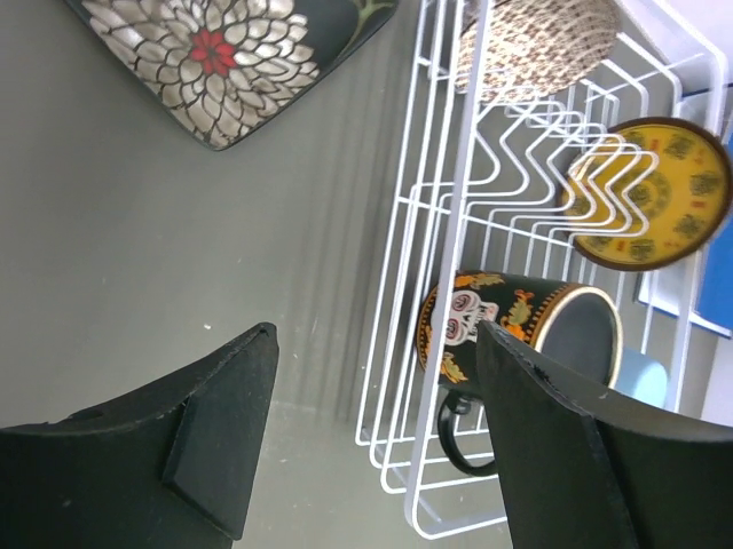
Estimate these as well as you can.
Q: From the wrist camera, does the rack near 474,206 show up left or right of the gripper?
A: right
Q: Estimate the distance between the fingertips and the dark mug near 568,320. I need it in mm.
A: 187
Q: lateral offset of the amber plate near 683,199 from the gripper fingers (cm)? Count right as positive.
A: +28.4
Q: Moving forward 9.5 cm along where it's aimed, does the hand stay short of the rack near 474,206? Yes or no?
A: Yes
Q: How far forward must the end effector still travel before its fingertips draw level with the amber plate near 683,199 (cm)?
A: 23.8
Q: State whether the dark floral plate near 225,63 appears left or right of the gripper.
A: left
